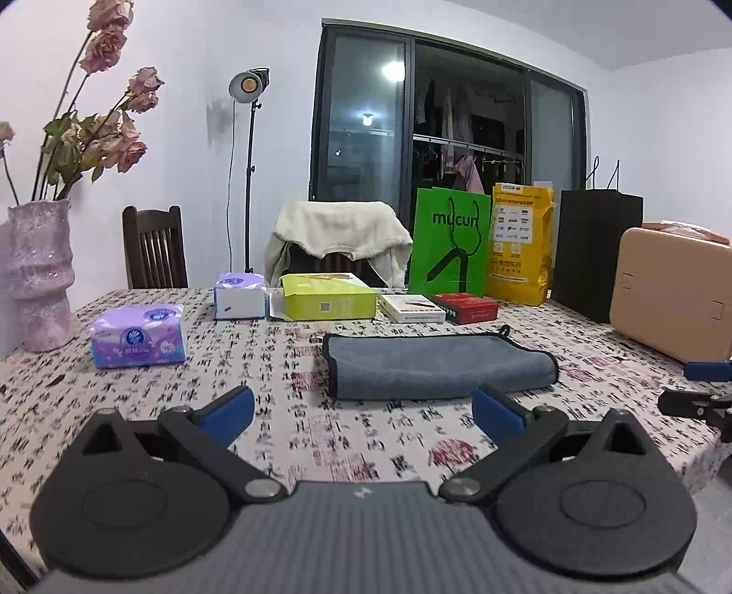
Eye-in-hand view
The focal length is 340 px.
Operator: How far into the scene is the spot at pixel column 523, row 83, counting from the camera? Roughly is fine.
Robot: roughly 86 in
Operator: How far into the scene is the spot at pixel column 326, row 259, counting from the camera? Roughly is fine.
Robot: roughly 62 in
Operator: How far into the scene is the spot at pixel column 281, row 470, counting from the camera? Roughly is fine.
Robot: roughly 10 in
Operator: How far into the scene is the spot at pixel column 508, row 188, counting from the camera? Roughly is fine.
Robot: roughly 30 in
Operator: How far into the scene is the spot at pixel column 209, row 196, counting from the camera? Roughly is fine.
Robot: roughly 67 in
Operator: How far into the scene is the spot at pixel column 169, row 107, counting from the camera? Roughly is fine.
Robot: roughly 40 in
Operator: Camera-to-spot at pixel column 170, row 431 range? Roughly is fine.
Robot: roughly 3 in
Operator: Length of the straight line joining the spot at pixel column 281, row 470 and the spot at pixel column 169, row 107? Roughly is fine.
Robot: roughly 54 in
